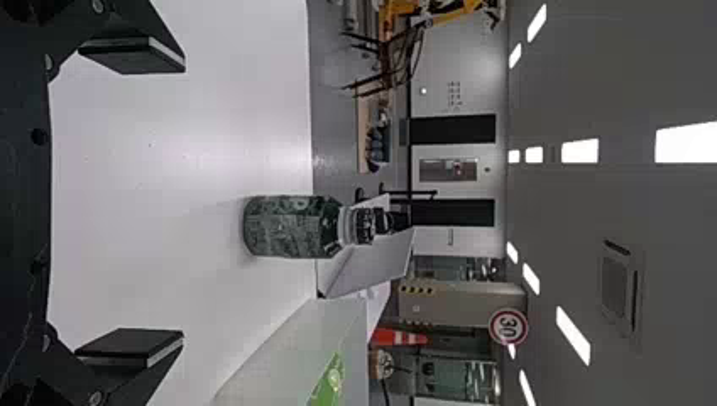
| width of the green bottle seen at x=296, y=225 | 6 cm |
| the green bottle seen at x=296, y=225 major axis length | 13 cm |
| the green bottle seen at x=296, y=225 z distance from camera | 36 cm |
